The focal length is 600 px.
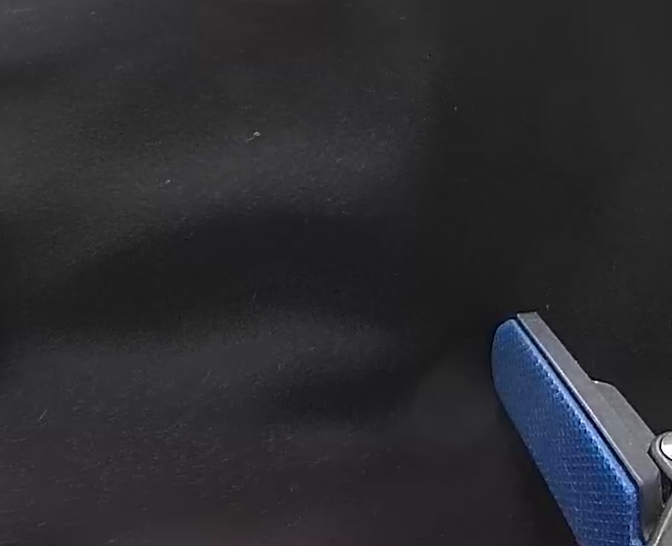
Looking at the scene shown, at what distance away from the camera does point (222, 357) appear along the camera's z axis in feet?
0.365

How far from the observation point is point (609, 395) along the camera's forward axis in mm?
93

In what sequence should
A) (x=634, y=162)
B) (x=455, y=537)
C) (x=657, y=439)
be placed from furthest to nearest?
(x=634, y=162) > (x=455, y=537) > (x=657, y=439)

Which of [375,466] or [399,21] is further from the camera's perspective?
[399,21]

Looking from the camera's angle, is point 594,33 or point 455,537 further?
point 594,33

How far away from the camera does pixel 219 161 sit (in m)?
0.121

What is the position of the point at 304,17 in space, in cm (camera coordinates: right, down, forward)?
(-0.7, -6.2, 13.7)

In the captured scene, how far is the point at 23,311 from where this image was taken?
111 millimetres

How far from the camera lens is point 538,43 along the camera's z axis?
0.445 feet

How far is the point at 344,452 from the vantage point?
0.353 feet

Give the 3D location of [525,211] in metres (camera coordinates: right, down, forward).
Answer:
(0.041, -0.012, 0.124)

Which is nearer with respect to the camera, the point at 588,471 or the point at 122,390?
the point at 588,471

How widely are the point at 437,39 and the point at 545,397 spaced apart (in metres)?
0.086

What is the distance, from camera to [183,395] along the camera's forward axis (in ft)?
0.356

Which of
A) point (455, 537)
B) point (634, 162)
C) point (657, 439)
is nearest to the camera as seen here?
point (657, 439)

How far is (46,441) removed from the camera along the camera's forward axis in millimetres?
102

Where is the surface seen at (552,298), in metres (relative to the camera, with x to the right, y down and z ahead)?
(0.045, 0.007, 0.119)

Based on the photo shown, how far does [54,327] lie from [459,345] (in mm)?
80

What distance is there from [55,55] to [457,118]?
0.098m

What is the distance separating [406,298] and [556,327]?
0.032 m

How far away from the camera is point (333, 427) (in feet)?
0.358

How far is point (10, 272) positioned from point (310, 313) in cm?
6.3

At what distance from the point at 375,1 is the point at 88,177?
8.2 cm
